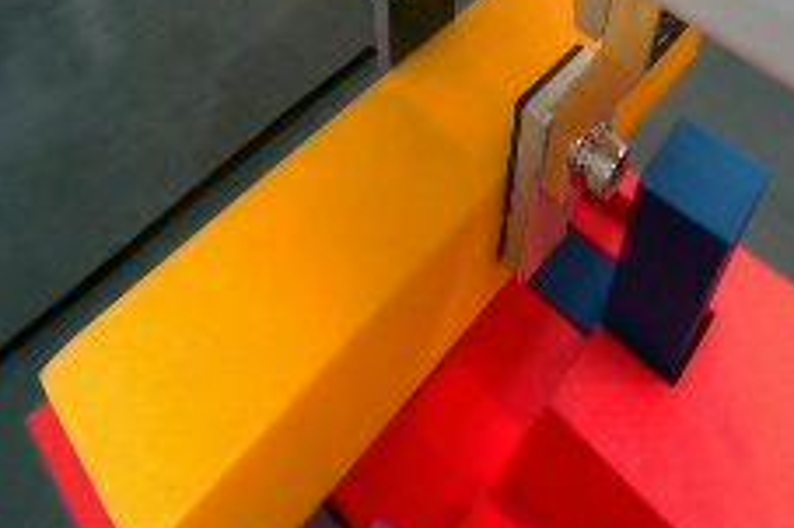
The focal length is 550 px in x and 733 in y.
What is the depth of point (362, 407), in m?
0.113
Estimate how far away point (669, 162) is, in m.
0.170
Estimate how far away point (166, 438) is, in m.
0.087
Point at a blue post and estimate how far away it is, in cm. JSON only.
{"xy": [680, 250], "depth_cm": 16.6}
